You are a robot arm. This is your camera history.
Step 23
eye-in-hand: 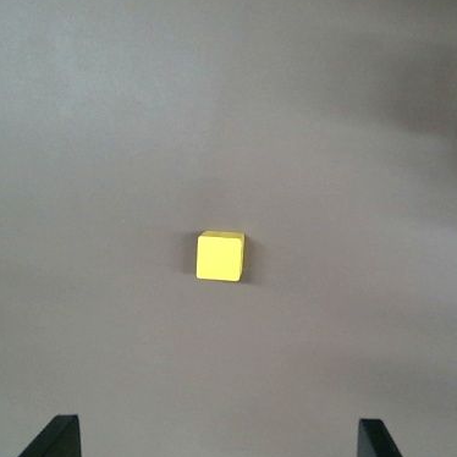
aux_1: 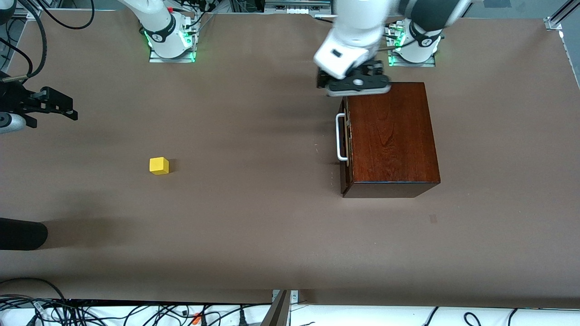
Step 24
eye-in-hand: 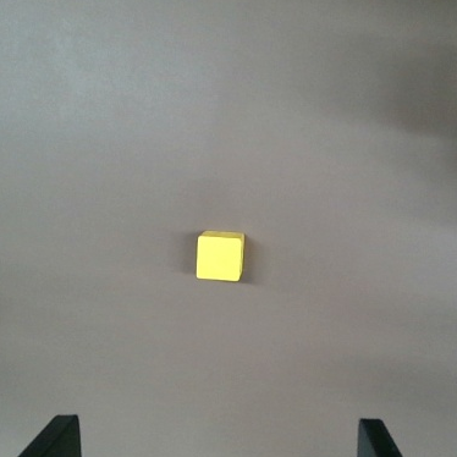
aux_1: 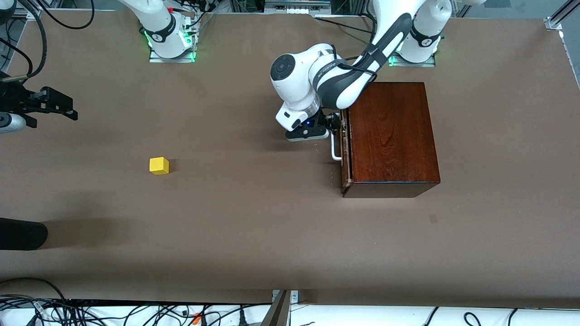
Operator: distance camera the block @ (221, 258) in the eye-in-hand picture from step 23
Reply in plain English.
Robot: About 537 mm.
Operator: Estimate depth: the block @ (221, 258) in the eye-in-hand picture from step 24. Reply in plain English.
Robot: 537 mm, roughly.
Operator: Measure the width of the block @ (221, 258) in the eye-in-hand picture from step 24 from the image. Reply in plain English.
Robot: 54 mm
